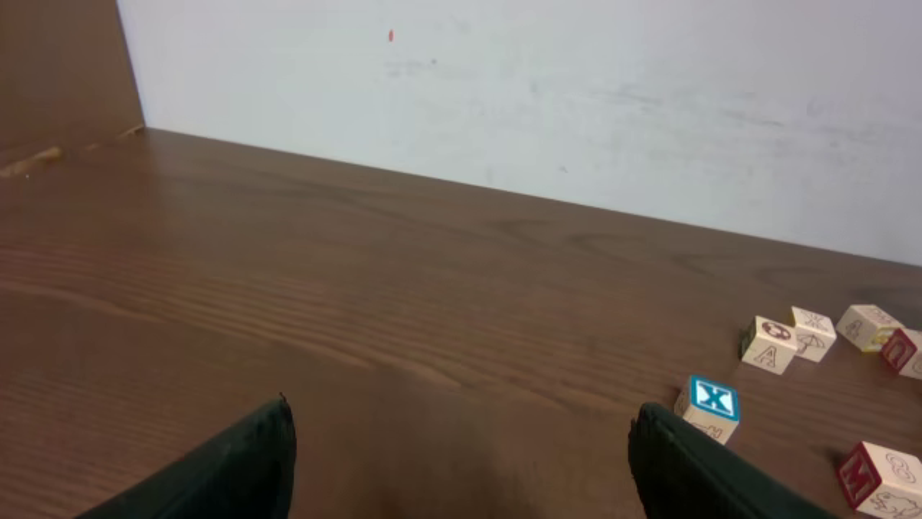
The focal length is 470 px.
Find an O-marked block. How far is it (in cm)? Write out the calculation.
Pixel: (901, 352)
Opposite edges: (901, 329), (901, 374)
Apparent size = 374 − 329 = 45 px
Actual size ≈ 3.7 cm
Depth = focal length × actual size / apparent size = 470 × 3.7 / 45 = 38.6 cm
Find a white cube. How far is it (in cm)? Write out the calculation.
Pixel: (814, 330)
Opposite edges: (813, 313), (817, 360)
Apparent size = √((817 − 813)² + (360 − 313)²) = 47 px
Actual size ≈ 3.9 cm
Depth = focal length × actual size / apparent size = 470 × 3.9 / 47 = 39.0 cm
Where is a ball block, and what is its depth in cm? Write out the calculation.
Pixel: (767, 343)
Opposite edges: (761, 366), (777, 323)
Apparent size = √((777 − 761)² + (366 − 323)²) = 46 px
Actual size ≈ 3.7 cm
Depth = focal length × actual size / apparent size = 470 × 3.7 / 46 = 37.8 cm
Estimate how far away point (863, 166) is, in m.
0.52
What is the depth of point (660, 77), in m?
0.51
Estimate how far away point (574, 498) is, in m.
0.26
